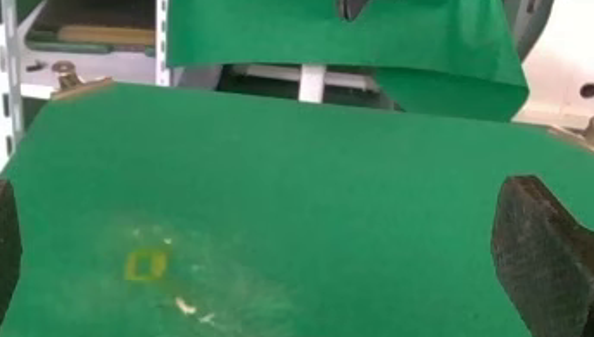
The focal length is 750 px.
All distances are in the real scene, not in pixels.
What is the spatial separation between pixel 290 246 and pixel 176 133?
17.3cm

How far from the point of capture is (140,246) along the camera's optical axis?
0.570 meters

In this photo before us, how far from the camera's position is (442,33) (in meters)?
1.218

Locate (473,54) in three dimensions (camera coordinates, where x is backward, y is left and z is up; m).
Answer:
(-1.220, -0.272, 0.180)

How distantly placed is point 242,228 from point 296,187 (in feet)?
0.244

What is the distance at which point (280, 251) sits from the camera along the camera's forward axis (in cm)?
58.9

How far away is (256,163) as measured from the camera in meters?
0.675

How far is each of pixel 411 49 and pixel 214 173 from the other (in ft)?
2.158

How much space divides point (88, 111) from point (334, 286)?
0.298m

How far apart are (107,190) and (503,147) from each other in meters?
0.378

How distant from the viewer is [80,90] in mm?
730

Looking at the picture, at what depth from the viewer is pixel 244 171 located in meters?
0.663

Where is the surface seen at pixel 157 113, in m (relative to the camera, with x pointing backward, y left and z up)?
(-0.717, 0.136, 0.054)

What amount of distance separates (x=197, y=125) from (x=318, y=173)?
126mm

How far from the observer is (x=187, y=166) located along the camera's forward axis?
0.658m

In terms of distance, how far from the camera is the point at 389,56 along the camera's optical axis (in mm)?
1238

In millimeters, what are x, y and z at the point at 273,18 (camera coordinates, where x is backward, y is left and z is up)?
(-1194, 41, 239)

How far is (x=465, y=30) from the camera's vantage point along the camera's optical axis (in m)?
1.210
